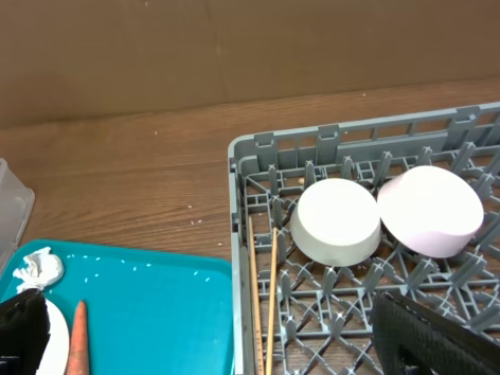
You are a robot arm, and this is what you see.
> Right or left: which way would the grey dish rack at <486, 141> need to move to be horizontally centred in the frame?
left
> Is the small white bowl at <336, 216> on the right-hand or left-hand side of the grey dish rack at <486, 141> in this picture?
left
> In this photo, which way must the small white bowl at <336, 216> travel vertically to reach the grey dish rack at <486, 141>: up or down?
up
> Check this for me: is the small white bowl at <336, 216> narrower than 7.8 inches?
yes
